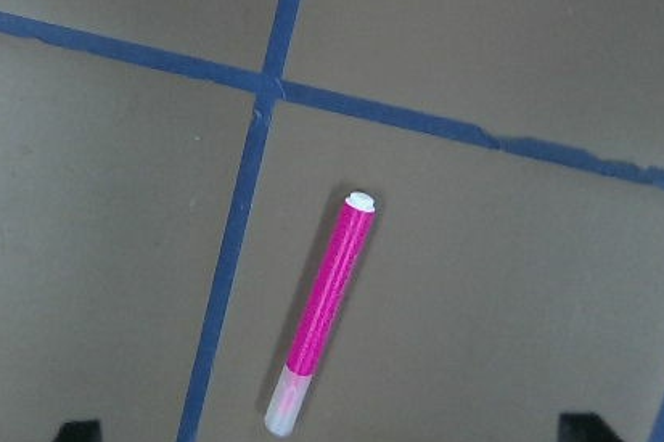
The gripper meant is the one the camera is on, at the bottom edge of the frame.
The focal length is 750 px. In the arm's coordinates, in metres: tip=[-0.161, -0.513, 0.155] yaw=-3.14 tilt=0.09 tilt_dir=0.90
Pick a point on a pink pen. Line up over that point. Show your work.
Pink pen: pixel (351, 230)
Spot straight below the gripper: (319, 215)
Gap right in the image ≈ 0.014 m
Gap up in the image ≈ -0.005 m
Image right, in the arm's axes = (cos(yaw), sin(yaw)) = (cos(-3.14), sin(-3.14)) = (-1.000, -0.002)
Image up, in the arm's axes = (-sin(yaw), cos(yaw)) = (0.002, -1.000)
Move = gap right × image right + gap up × image up = 0.014 × (-1.000, -0.002) + (-0.005) × (0.002, -1.000) = (-0.014, 0.005) m
Target = tip + move = (-0.161, -0.513) + (-0.014, 0.005) = (-0.175, -0.508) m
Length of the move = √((-0.014)² + 0.005²) = 0.015 m
Already lined up (within 0.02 m)? 0.015 < 0.02, so yes
